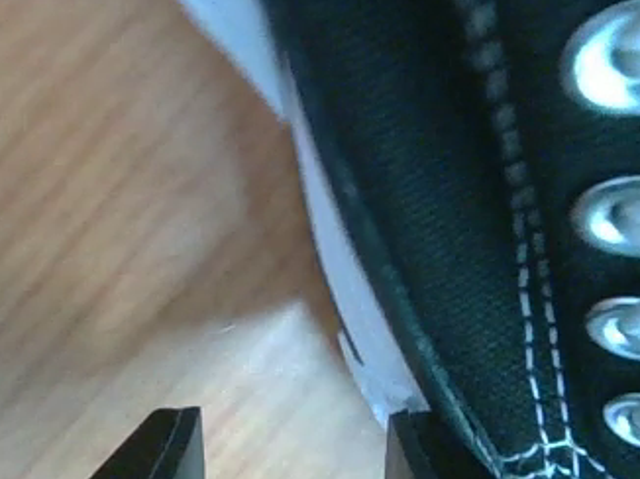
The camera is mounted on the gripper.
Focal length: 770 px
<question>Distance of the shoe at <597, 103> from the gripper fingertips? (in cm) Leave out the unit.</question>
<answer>5.5</answer>
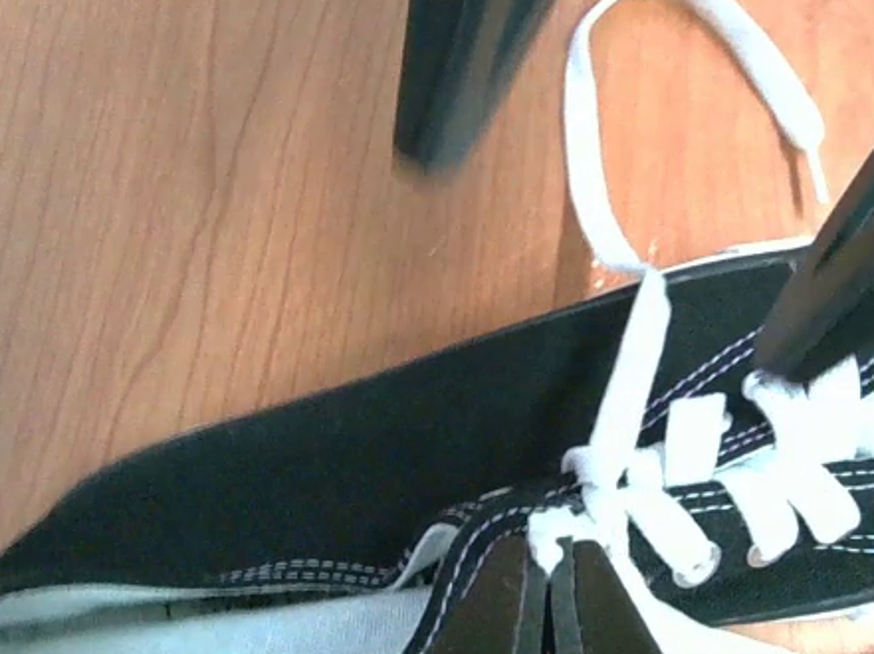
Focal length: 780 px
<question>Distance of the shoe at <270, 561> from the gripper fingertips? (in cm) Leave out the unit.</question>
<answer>7.7</answer>
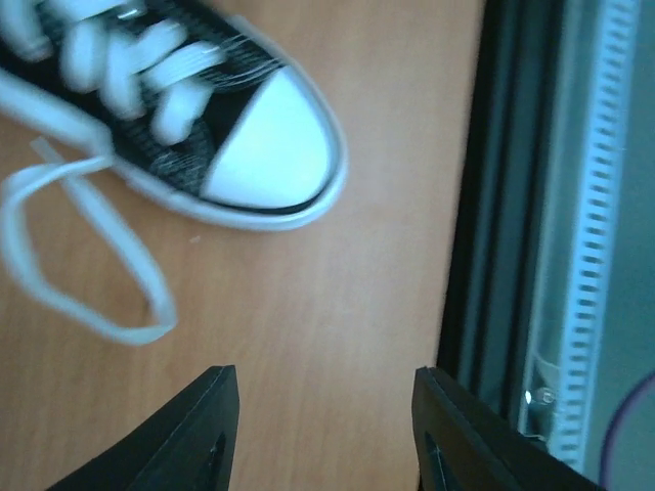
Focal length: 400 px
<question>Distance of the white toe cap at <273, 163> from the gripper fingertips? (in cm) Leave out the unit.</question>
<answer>10.8</answer>
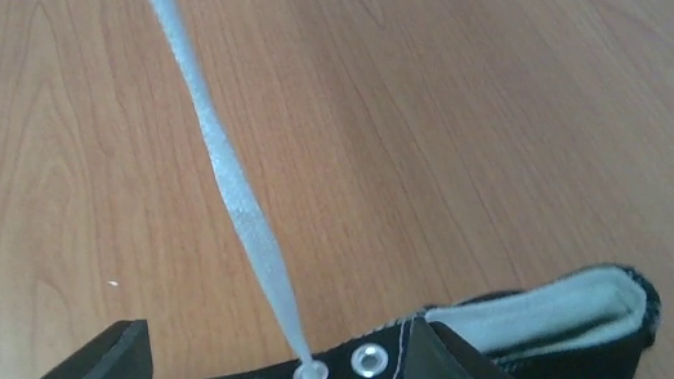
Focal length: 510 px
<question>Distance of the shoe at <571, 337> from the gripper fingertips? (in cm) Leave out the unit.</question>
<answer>11.3</answer>
